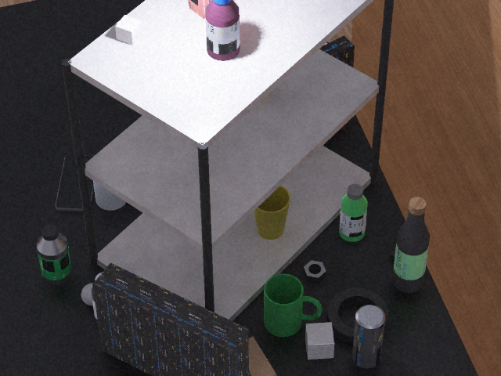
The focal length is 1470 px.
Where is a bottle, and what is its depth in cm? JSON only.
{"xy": [54, 256], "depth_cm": 275.8}
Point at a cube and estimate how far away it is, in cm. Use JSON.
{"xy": [319, 341], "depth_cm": 267.8}
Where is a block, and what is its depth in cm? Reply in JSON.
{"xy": [128, 30], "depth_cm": 245.0}
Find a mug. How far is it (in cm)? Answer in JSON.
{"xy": [286, 305], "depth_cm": 266.9}
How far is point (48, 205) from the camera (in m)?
2.954
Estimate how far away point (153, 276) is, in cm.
281.5
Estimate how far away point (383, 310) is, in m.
2.752
